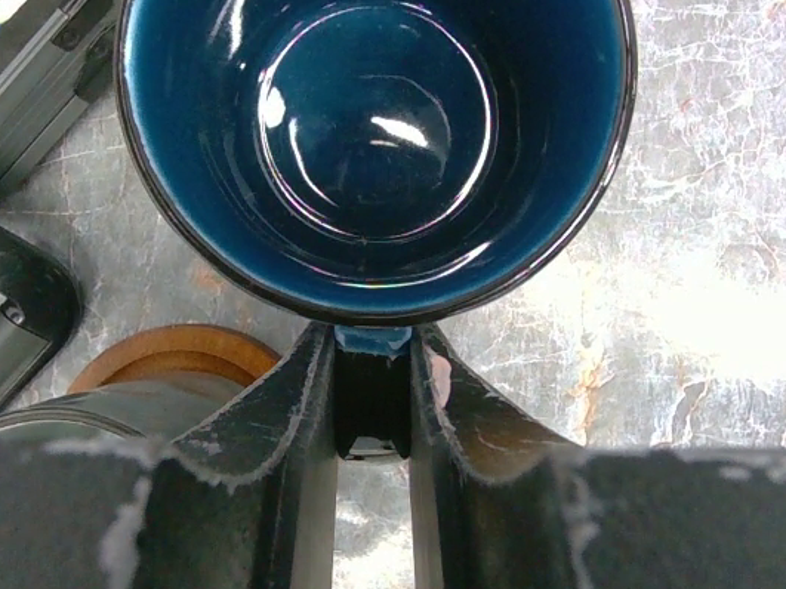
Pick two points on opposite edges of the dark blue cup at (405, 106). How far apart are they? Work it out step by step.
Real size ≈ 8.9 cm
Endpoints: (122, 106), (631, 106)
Size in the image = 631 - 122 = 509 px
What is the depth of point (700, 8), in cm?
23.6
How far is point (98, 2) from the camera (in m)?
0.211
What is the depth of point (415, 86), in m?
0.155
